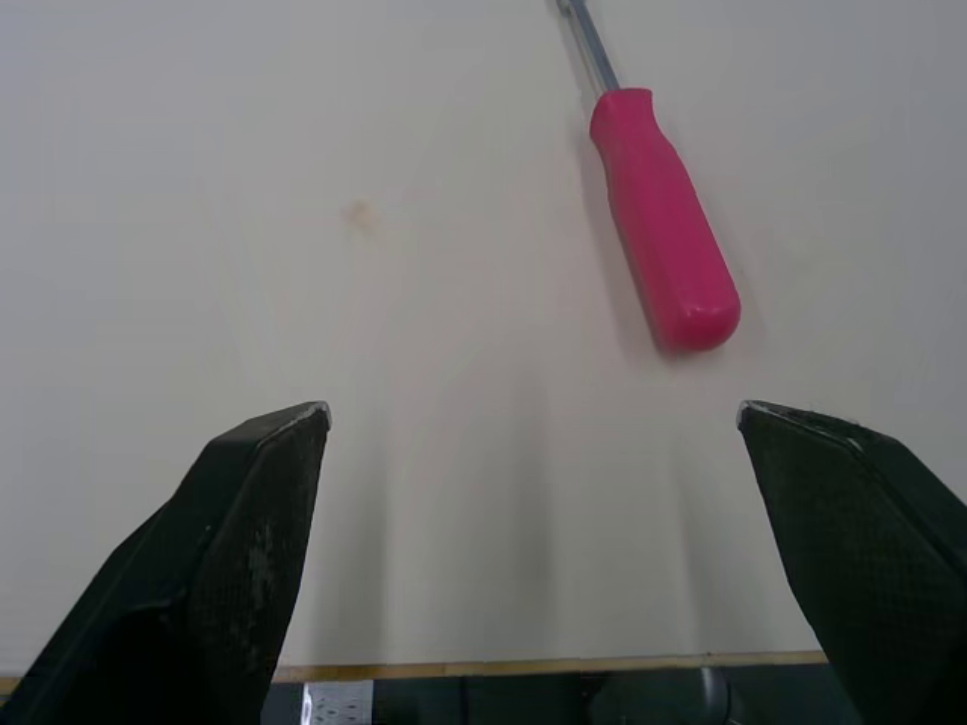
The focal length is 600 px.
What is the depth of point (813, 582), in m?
0.08
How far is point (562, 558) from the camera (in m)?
0.14
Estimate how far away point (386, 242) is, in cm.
17.1
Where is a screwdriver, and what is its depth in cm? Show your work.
Pixel: (662, 251)
Edge pixels: (607, 184), (680, 160)
Apparent size = √((680 - 607)² + (184 - 160)²) = 77 px
Real size ≈ 2.2 cm
Depth = focal length × real size / apparent size = 600 × 2.2 / 77 = 17.1 cm
